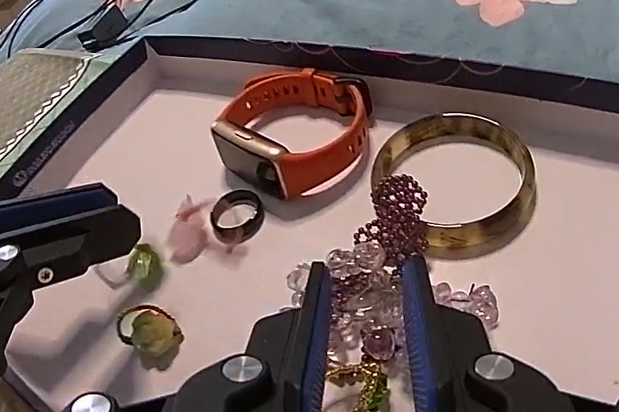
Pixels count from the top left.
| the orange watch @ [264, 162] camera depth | 19cm. |
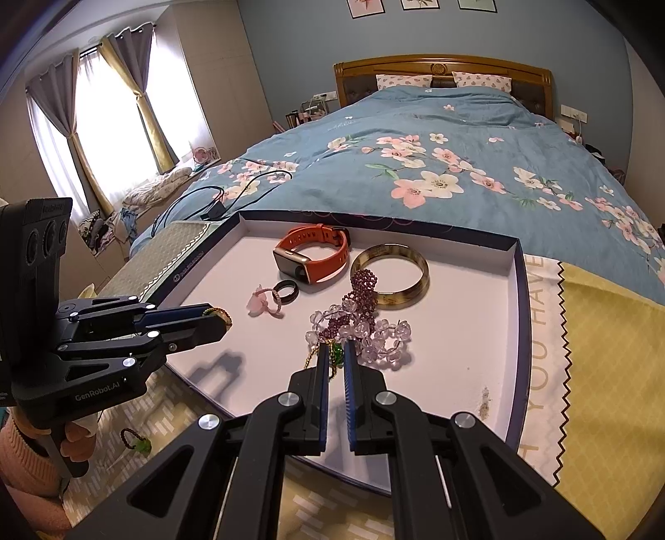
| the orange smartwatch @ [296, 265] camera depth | 21cm. |
